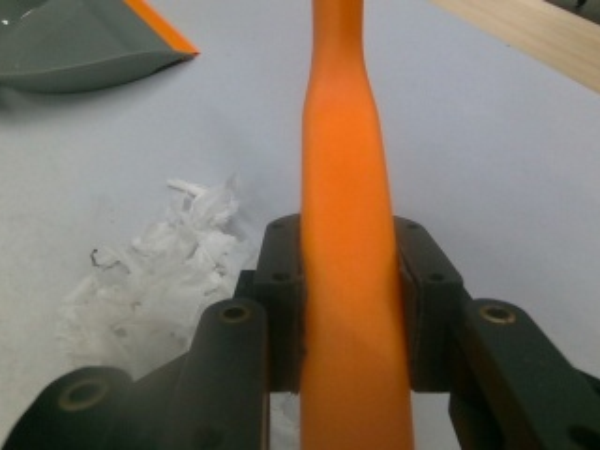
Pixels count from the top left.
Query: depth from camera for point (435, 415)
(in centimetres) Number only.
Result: 16.7
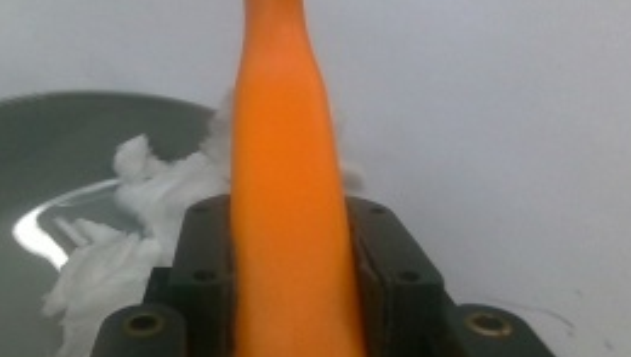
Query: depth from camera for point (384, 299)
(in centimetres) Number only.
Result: 7.8
